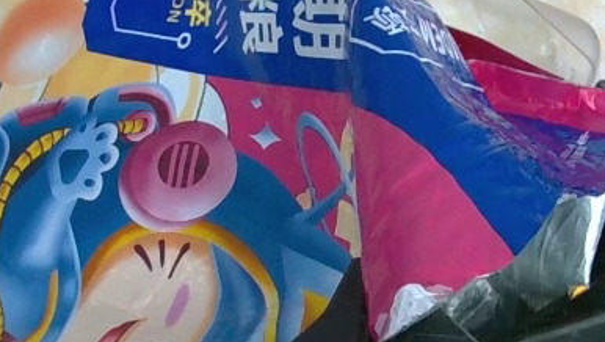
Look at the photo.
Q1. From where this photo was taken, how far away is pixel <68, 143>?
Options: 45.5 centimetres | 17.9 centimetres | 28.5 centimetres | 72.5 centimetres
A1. 17.9 centimetres

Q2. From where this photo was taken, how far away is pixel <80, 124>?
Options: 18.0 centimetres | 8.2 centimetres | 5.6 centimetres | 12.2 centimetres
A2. 18.0 centimetres

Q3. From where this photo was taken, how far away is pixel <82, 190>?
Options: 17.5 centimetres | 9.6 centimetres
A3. 17.5 centimetres

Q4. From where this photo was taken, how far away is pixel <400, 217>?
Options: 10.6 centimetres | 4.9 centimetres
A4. 10.6 centimetres

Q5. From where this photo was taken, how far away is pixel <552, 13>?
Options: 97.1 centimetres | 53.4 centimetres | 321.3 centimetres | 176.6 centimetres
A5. 53.4 centimetres

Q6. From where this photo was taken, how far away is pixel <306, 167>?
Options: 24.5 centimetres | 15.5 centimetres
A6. 15.5 centimetres

